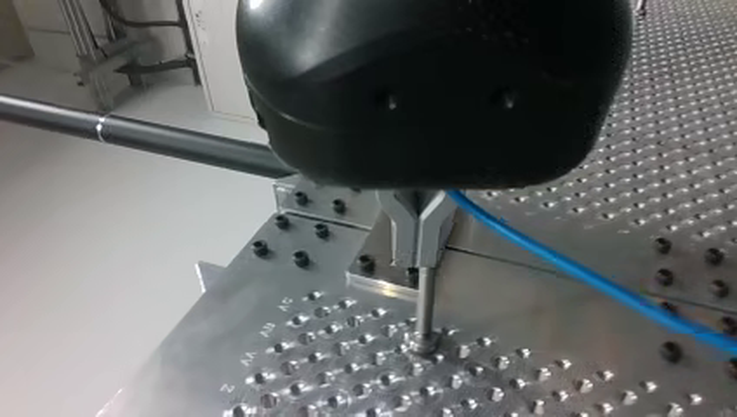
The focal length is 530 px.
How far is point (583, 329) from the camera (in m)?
0.291
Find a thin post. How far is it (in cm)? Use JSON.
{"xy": [426, 308], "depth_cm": 26.3}
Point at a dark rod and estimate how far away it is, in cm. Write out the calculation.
Pixel: (131, 131)
Endpoints: (142, 150), (148, 121)
Span in the image = √((148 - 142)² + (150 - 121)²) = 30 px
Real span ≈ 3.0 cm
Depth = focal length · real span / span in the image = 530 · 3.0 / 30 = 53.0 cm
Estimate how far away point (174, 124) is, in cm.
187.6
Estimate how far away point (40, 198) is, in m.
1.586
